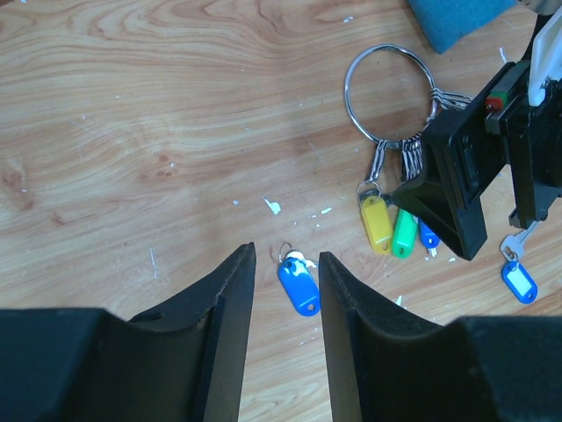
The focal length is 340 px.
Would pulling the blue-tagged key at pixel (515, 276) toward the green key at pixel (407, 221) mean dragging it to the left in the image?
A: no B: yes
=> B
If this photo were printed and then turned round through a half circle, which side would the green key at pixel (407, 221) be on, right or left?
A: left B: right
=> A
